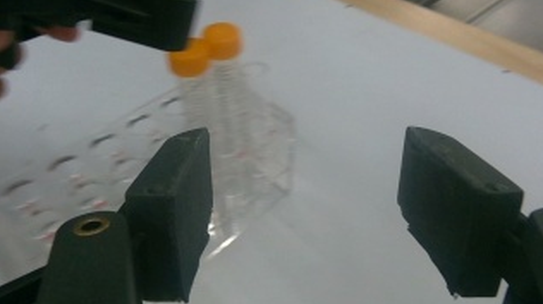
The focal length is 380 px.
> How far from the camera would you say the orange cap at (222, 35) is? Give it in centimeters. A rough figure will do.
19 cm
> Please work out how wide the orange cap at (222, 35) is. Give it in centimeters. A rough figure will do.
2 cm
